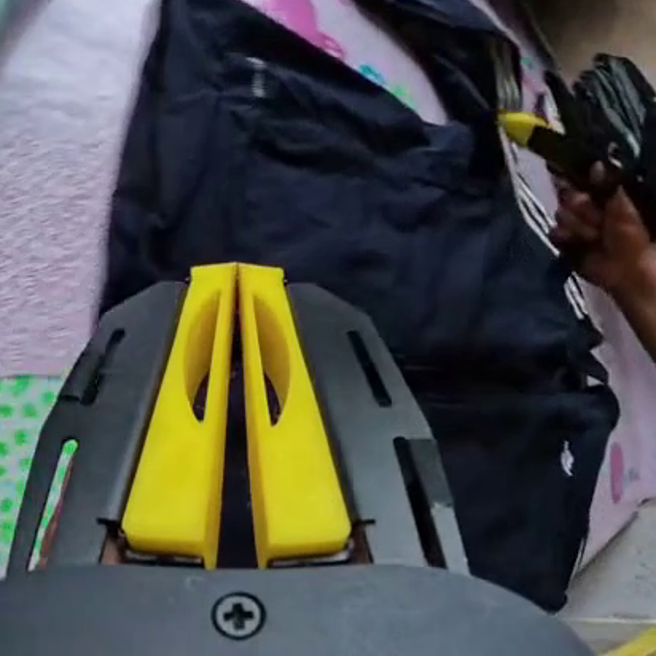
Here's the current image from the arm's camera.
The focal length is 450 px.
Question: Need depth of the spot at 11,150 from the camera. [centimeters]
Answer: 20.1 centimeters

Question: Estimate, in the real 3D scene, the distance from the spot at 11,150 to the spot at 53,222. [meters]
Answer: 0.052 meters

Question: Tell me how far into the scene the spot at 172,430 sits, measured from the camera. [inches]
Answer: 3.0 inches

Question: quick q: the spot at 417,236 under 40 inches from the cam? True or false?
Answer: True

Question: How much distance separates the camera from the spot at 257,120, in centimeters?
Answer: 31.7 centimeters

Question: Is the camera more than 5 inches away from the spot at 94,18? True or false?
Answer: True

